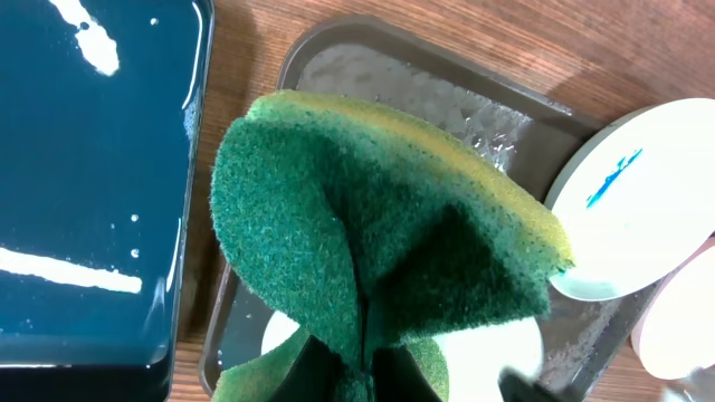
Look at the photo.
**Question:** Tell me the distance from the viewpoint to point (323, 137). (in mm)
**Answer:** About 72 mm.

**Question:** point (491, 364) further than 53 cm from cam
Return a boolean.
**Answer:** False

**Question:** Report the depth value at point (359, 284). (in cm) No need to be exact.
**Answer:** About 7 cm.

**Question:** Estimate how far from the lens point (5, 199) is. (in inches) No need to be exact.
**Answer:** About 8 in.

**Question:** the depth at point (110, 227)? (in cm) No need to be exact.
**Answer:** About 22 cm.

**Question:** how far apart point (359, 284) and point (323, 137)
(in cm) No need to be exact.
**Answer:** About 3 cm.

